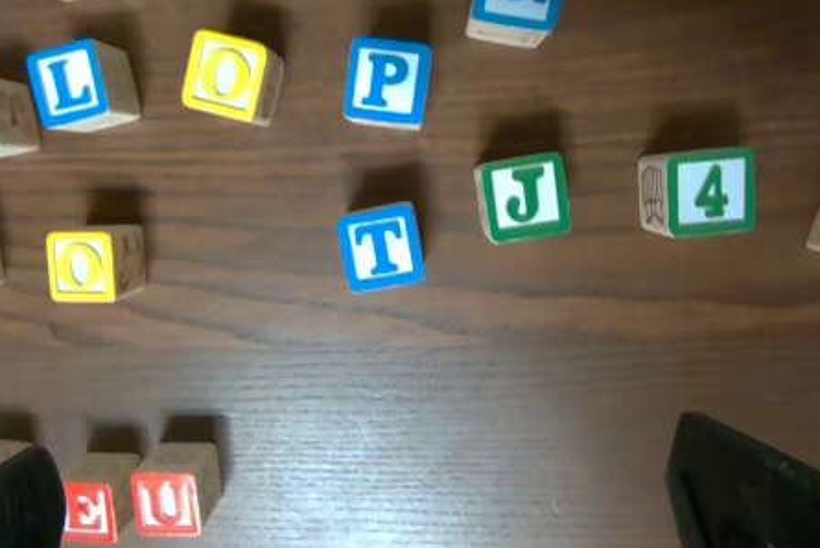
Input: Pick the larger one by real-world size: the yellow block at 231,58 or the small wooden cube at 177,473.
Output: small wooden cube
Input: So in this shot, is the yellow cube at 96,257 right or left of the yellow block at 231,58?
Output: left
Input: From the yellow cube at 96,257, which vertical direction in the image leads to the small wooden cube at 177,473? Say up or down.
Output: down
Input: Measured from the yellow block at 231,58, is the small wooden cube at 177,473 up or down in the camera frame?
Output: down
